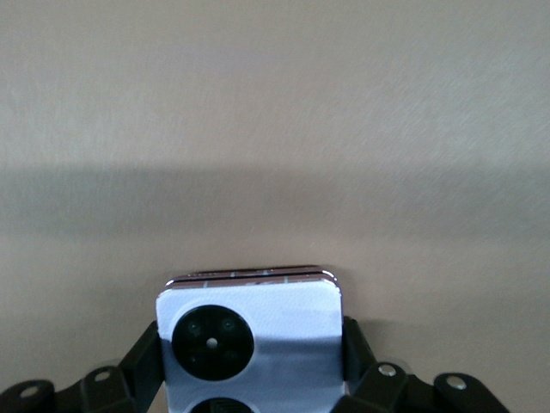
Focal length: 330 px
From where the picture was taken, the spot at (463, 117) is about 133 millimetres away.
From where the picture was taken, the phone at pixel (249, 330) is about 129 millimetres away.
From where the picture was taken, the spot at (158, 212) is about 145 millimetres away.
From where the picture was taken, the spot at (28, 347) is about 156 millimetres away.
